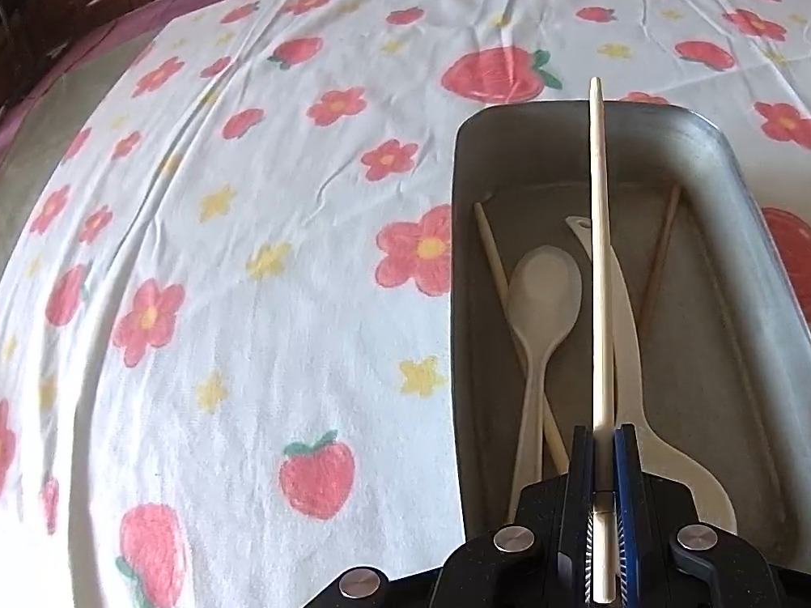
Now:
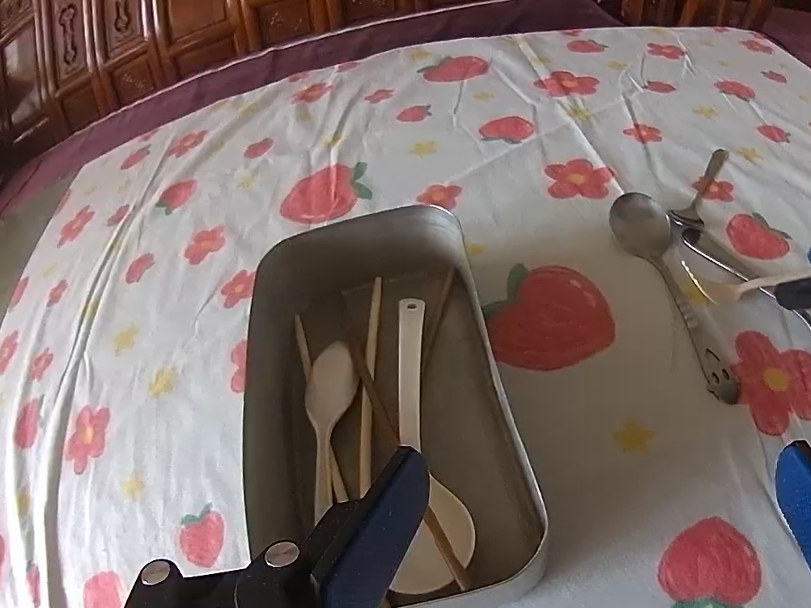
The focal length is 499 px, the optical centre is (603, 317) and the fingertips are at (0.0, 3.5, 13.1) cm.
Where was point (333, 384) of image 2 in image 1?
[551, 297]
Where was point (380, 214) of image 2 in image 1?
[615, 104]
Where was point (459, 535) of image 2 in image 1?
[709, 508]
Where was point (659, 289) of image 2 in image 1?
out of view
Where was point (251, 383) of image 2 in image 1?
[460, 279]
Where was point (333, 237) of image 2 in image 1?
[551, 117]
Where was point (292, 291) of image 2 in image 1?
[480, 173]
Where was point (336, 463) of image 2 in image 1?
[547, 399]
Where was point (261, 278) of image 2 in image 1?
[458, 147]
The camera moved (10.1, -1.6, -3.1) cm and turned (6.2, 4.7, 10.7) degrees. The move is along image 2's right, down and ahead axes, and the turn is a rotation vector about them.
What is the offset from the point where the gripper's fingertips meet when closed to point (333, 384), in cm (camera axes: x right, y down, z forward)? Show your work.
In image 1: (551, 297)
Lens distortion: too large to triangulate
Estimated depth: about 23.0 cm
Right of the camera: about -14.0 cm
Down from the camera: about 3.5 cm
From the fingertips = (right, down, depth) - fingertips = (-14.0, 3.5, 23.0) - (0.0, 3.5, 13.1) = (-14.0, 0.0, 9.9) cm
Would closing now pinch that exact spot? no
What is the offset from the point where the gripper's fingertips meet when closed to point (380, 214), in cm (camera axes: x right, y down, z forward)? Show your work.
In image 1: (615, 104)
Lens distortion: too large to triangulate
Estimated depth: about 26.1 cm
Right of the camera: about -12.8 cm
Down from the camera: about -5.8 cm
From the fingertips = (right, down, depth) - fingertips = (-12.8, -5.8, 26.1) - (0.0, 3.5, 13.1) = (-12.8, -9.3, 13.0) cm
Would closing now pinch that exact spot? no
